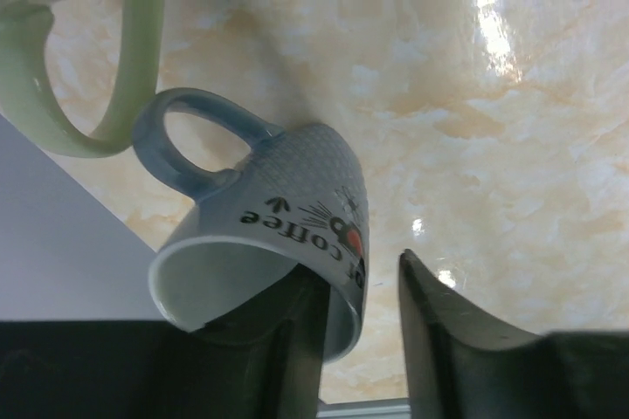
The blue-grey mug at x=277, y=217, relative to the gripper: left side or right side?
Left
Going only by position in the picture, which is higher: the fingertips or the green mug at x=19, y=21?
The green mug at x=19, y=21
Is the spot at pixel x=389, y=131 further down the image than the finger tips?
No
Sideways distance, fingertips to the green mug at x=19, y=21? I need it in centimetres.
Left: 7.1 centimeters
